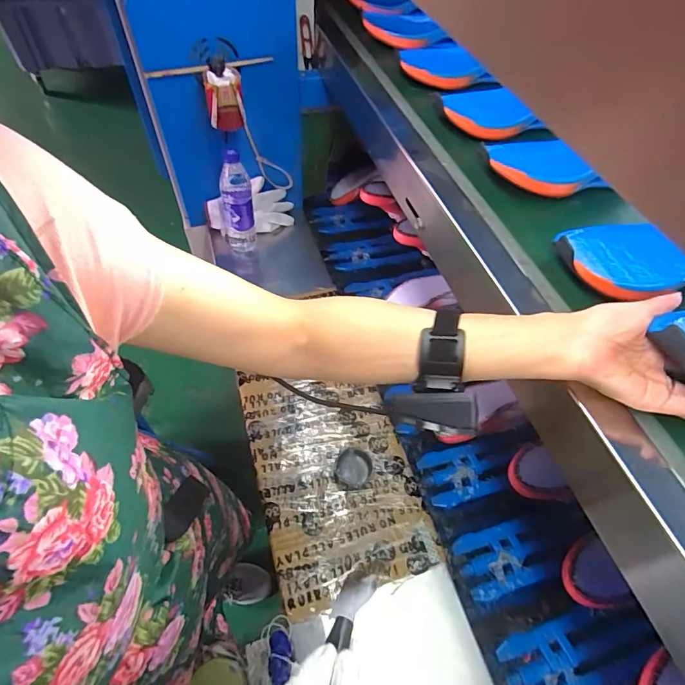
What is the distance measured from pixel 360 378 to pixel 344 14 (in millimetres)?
810

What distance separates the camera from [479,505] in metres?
0.910

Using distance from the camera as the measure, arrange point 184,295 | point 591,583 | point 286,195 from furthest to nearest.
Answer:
1. point 286,195
2. point 591,583
3. point 184,295

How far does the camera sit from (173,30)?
98.6cm

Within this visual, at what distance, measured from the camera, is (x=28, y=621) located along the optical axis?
0.210 meters

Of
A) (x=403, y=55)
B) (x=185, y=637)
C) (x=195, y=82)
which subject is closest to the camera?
(x=185, y=637)

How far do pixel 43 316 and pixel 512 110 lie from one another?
617 mm

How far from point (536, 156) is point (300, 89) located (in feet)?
1.822

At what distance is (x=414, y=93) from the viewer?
0.707 meters

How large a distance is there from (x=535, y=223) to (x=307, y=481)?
0.490m

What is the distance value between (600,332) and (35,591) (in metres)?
0.394

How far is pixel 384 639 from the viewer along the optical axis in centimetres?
59.1

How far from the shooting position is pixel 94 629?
0.243 meters

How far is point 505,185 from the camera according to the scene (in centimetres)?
55.4

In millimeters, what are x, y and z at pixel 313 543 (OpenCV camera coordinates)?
(-42, 294, 646)

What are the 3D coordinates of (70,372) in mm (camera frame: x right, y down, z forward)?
(-145, 16, 236)

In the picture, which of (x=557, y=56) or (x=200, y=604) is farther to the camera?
(x=557, y=56)

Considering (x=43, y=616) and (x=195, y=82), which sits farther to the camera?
(x=195, y=82)

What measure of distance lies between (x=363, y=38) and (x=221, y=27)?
1.094 feet

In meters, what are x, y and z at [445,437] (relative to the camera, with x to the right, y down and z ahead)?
(0.180, 0.167, 0.777)

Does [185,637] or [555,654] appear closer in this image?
[185,637]

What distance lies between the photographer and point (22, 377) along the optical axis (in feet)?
0.711

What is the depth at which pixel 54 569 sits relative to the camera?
206 mm
